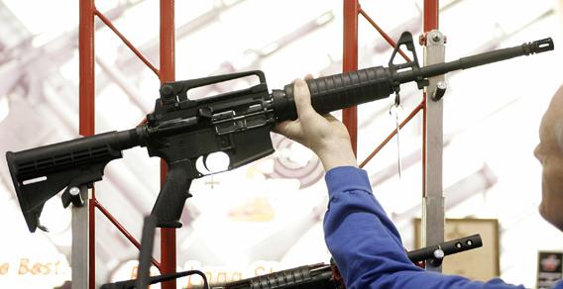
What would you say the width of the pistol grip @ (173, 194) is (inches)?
Best guess: 2.0 inches.
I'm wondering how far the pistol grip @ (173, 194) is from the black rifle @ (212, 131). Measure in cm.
Roughly 12.5 centimeters.
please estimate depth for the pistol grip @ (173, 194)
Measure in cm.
About 135.2 centimeters.
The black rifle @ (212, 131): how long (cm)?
92.1 centimeters or so.
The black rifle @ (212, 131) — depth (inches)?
Looks like 52.8 inches.
